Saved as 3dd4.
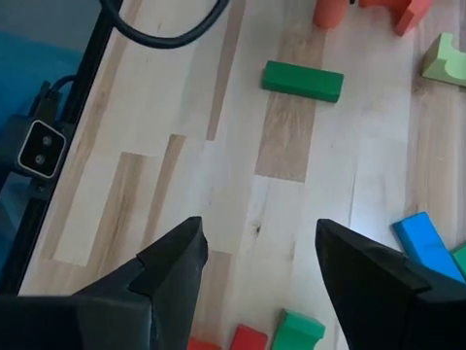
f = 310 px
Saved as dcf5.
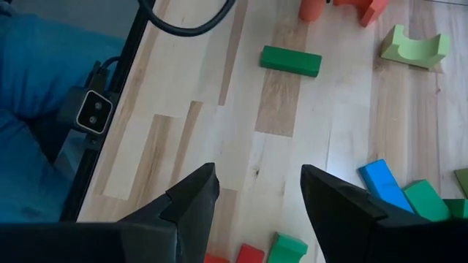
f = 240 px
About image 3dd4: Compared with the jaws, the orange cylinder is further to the right in the image.
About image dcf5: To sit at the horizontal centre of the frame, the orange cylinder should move left.
